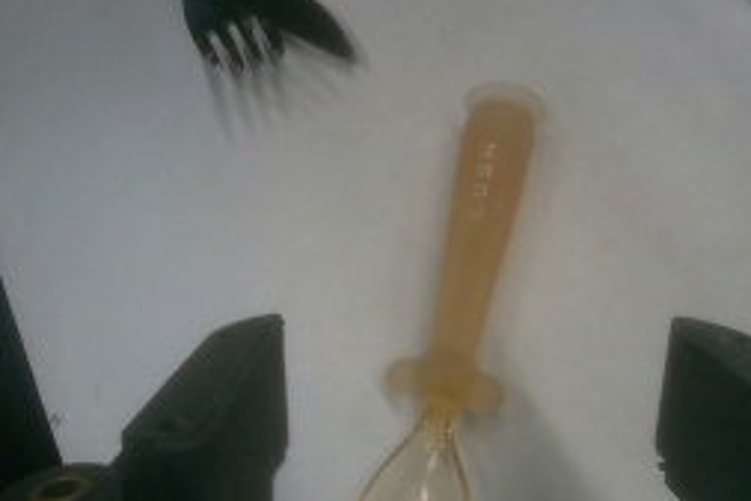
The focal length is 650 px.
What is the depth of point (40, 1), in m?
0.207
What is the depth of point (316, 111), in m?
0.184
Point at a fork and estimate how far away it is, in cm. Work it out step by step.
Pixel: (238, 40)
Endpoints: (211, 66), (236, 12)
Size in pixels = sqrt((236 - 211)^2 + (66 - 12)^2) = 60 px
True size ≈ 1.9 cm
Depth = focal length * true size / size in pixels = 650 * 1.9 / 60 = 20.6 cm
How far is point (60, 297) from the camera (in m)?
0.173
